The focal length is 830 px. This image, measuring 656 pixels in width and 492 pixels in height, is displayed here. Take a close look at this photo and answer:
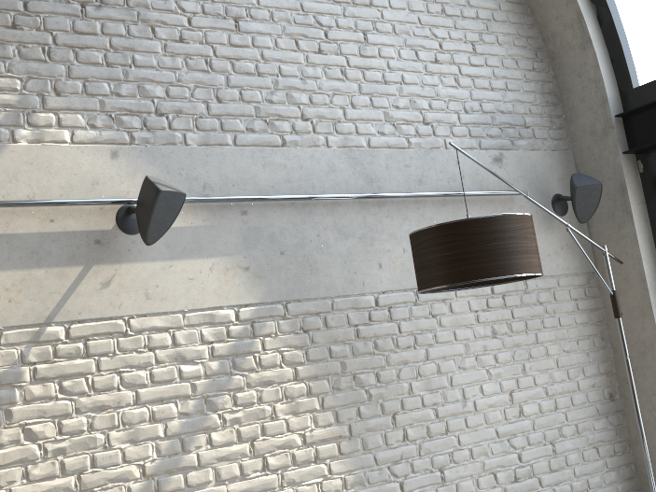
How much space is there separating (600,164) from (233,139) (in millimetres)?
2452

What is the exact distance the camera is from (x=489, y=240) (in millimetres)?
3529

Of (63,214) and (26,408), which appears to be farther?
(63,214)

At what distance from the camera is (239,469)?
3781 millimetres

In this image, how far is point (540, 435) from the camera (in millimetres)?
4788

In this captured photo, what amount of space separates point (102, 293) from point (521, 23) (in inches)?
130

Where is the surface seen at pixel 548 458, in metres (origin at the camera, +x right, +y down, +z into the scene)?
(1.23, 1.19, 4.80)

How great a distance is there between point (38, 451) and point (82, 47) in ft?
5.87

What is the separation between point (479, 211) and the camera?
4855 mm

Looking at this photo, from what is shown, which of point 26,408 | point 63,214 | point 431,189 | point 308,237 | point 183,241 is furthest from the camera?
point 431,189

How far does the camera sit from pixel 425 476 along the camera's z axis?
4317 millimetres

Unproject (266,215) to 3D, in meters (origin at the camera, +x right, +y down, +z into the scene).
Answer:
(-0.31, -0.15, 4.08)

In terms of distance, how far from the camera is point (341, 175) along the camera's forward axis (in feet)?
14.4

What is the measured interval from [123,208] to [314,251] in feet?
3.34

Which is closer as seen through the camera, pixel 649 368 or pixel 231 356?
pixel 231 356

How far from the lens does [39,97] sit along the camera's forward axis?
141 inches

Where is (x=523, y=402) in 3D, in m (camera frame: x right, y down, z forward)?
(1.09, 0.88, 4.77)

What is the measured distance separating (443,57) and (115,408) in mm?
2802

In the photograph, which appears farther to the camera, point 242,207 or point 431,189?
point 431,189

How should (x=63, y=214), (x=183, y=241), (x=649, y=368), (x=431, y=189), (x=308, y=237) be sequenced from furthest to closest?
(x=649, y=368) → (x=431, y=189) → (x=308, y=237) → (x=183, y=241) → (x=63, y=214)

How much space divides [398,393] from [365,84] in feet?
5.52

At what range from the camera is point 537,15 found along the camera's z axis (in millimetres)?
5425

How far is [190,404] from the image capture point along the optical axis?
146 inches
